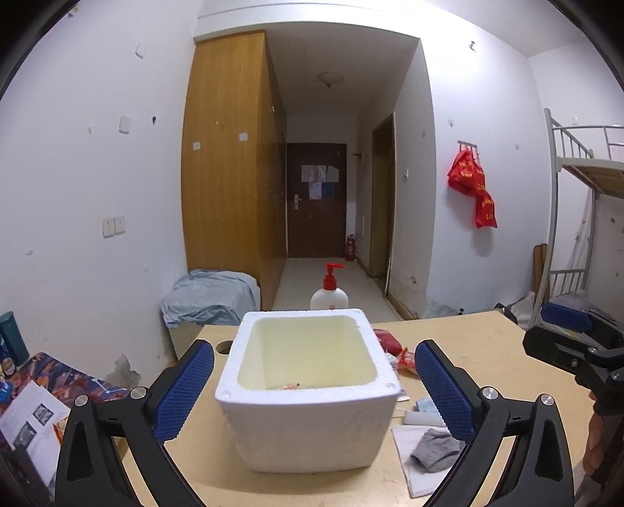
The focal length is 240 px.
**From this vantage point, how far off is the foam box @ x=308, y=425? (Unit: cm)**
19.5 centimeters

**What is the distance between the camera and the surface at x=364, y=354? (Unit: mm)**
268 millimeters

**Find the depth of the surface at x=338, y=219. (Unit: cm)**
415.1 centimeters

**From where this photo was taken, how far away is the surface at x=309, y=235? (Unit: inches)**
165.9 inches

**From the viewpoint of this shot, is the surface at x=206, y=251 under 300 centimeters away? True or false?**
True

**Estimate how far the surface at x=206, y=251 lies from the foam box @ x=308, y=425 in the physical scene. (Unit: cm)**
170.4 centimeters

